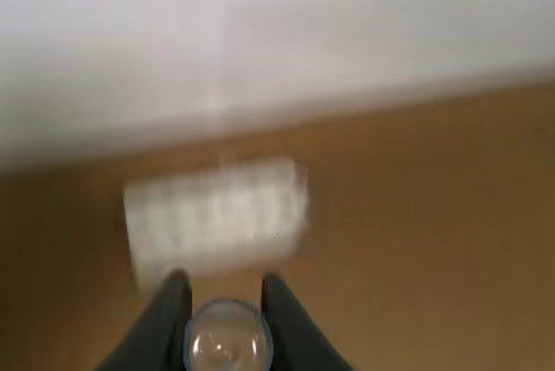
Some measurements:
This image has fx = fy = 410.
Input: How long is the white perforated plastic rack at pixel <214, 219> in actual size, in m? Number only.
Output: 0.183
